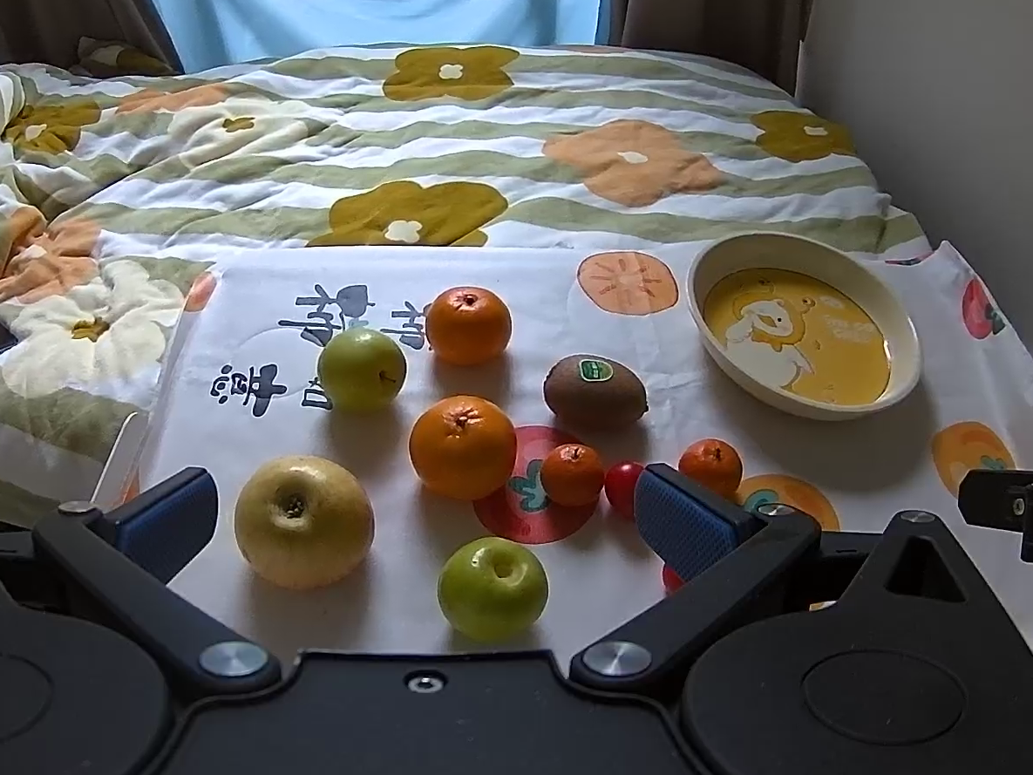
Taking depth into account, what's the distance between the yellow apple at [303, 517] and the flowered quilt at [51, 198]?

96.9 centimetres

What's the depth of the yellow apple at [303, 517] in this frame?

30.1 centimetres

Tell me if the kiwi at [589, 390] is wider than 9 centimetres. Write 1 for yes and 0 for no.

0

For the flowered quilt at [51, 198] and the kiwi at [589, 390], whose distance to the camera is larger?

The flowered quilt

